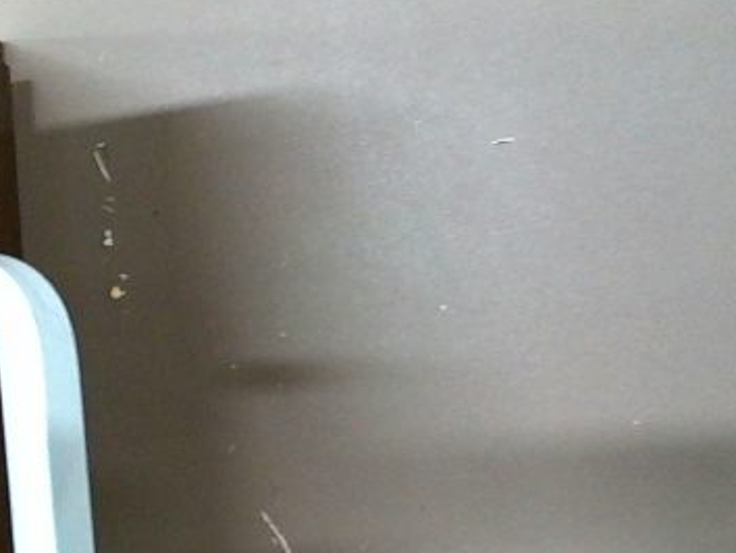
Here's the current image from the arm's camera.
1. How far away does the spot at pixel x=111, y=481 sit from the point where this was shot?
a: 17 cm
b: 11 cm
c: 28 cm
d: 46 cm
c
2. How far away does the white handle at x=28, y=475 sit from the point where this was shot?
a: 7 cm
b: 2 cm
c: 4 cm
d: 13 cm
d
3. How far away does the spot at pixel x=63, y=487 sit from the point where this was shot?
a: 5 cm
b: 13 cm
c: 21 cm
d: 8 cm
b
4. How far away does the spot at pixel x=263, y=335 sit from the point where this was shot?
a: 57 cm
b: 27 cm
b
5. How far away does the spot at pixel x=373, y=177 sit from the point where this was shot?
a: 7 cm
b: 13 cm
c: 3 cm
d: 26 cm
d
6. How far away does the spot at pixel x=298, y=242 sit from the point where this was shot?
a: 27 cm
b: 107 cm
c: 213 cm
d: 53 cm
a
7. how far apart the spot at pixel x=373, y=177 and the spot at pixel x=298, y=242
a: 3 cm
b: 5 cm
a
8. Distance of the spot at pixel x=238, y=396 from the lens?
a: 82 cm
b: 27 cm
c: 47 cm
b
